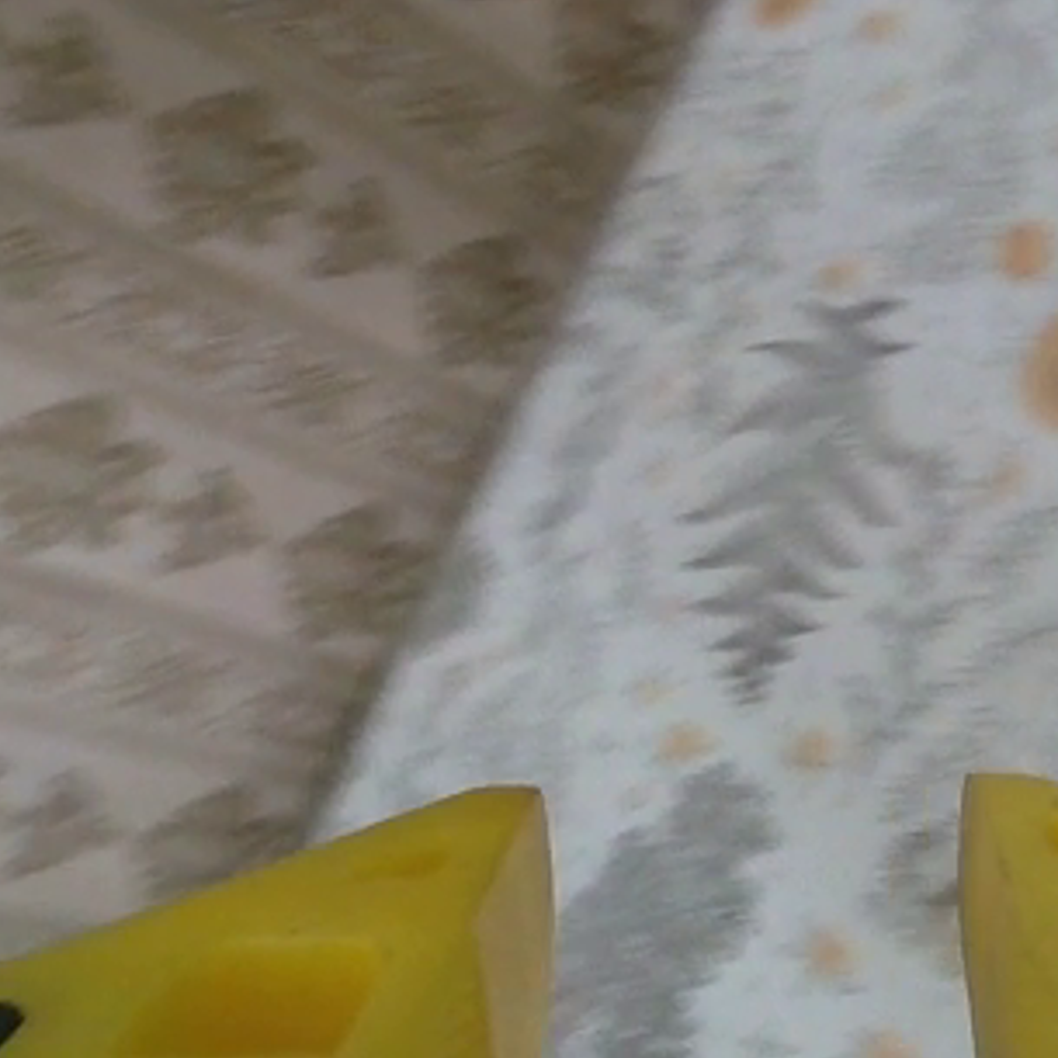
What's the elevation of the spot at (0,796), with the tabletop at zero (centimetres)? 12.2
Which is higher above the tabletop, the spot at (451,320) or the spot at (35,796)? spot at (35,796)
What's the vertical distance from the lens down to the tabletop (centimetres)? 35.8
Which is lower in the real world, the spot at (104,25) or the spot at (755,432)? spot at (755,432)
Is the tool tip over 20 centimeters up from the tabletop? yes
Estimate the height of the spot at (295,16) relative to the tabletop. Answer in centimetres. 16.3
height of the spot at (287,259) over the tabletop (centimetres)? 11.7
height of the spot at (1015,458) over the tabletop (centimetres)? 0.0
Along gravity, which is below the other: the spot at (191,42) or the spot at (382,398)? spot at (382,398)
